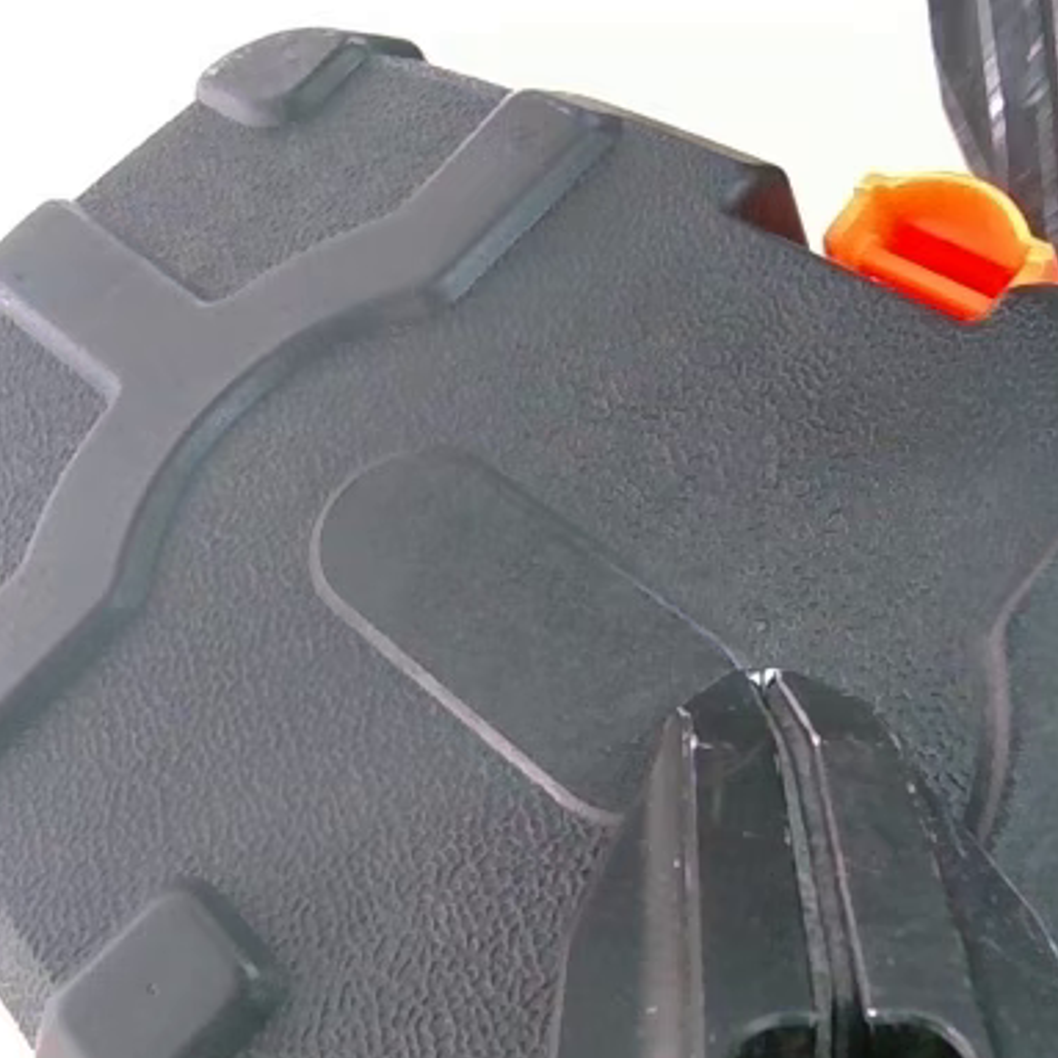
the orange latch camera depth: 13 centimetres
